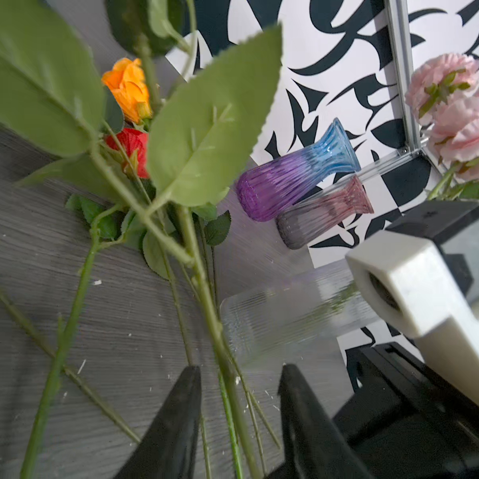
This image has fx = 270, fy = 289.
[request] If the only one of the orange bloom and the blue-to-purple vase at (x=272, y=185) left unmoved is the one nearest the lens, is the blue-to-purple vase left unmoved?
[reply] No
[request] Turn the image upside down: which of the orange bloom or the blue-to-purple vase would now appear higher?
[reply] The blue-to-purple vase
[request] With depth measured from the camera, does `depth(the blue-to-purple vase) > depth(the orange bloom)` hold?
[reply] Yes
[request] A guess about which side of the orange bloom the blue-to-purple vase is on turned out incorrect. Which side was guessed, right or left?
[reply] Left
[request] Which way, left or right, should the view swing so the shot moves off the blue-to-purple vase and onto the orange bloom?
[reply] Left
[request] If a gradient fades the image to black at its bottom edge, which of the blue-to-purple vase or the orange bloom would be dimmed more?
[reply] The blue-to-purple vase
